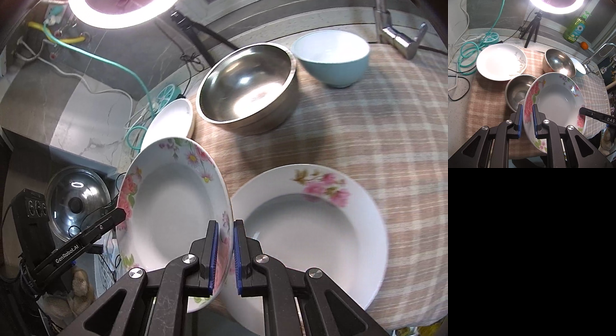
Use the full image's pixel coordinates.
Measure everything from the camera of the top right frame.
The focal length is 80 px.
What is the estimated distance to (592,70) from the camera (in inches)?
16.17

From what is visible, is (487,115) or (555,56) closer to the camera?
(487,115)

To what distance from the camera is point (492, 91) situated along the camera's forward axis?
0.221m

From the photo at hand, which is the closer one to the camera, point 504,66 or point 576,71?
point 504,66

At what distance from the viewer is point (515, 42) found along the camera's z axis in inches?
15.76

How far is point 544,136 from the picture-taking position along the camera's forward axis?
0.065m

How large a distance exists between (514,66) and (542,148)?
264mm

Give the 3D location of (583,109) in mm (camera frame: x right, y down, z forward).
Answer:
(133, 65, 165)

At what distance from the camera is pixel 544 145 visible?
4.26 inches

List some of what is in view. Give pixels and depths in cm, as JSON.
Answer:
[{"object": "checked cloth", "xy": [487, 98], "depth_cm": 20.8}]

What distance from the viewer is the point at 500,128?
64 millimetres

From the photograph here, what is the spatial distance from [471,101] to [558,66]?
0.343m

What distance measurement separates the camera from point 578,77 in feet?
1.136

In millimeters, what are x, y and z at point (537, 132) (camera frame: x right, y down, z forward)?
(6, 48, 67)

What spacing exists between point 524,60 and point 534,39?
0.823ft

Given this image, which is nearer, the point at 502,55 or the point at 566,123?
the point at 566,123

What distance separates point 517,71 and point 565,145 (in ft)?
0.831

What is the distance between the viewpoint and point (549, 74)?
0.157 m
